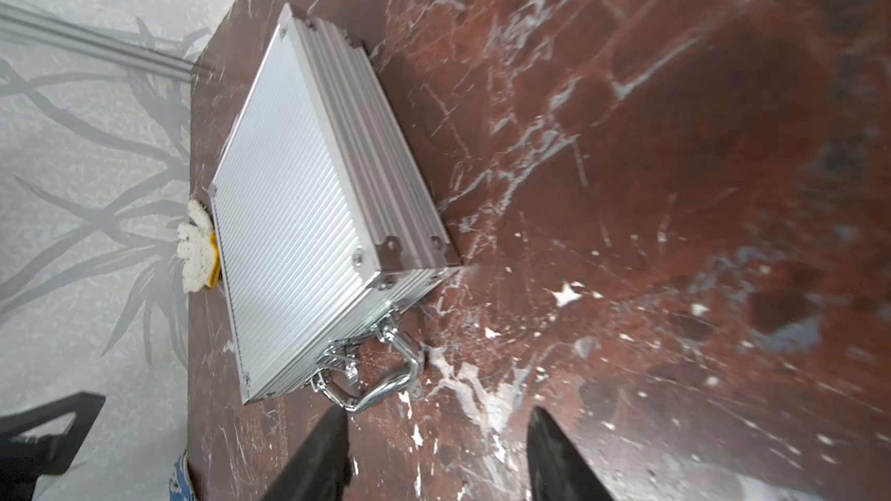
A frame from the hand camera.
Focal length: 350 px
> Looking at the gripper, is the chrome handle at <399, 340> off to its left or its right?
Left
> How far should the end effector advance along its axis to be level with the chrome handle at <399, 340>? (in centimeters)
10.8 centimeters
